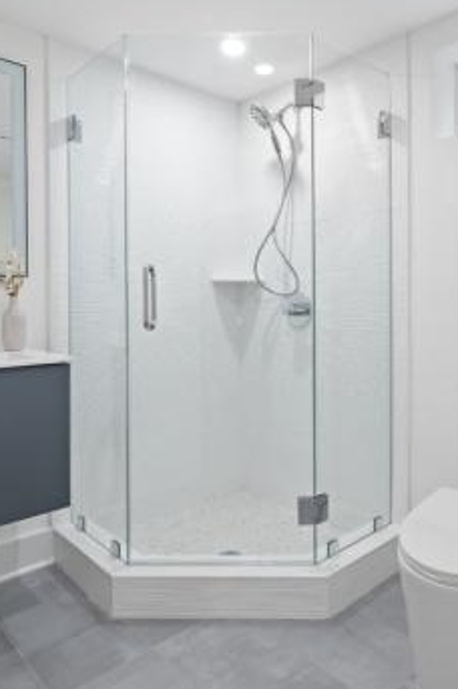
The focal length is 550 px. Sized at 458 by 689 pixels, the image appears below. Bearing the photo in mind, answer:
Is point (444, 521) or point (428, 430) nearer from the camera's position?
point (444, 521)

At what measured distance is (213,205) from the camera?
2730 millimetres

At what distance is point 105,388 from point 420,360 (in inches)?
54.4

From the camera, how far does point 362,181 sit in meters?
2.35

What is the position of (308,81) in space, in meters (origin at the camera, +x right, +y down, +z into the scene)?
(0.33, -1.09, 2.19)

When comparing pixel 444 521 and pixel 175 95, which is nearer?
pixel 444 521

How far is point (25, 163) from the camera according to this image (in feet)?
7.86

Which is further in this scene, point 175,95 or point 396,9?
point 175,95

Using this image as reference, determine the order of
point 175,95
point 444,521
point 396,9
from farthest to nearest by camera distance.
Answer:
point 175,95 > point 396,9 > point 444,521

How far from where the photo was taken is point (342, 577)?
2069 mm

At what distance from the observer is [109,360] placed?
7.85ft

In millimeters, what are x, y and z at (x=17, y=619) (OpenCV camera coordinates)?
(-782, 1021, 2125)

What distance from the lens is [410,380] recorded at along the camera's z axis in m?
2.40

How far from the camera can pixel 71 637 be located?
6.52ft

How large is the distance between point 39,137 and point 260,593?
211 centimetres

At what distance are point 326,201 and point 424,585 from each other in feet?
5.00

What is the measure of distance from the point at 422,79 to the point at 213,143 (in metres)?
1.05

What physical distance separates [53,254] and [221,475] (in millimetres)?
1386

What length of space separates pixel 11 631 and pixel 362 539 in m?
1.38

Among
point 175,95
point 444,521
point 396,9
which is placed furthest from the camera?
point 175,95

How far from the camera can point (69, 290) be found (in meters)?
2.56

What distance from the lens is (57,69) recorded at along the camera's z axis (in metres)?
2.47

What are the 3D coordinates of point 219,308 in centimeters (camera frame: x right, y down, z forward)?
(-4, -19, 282)
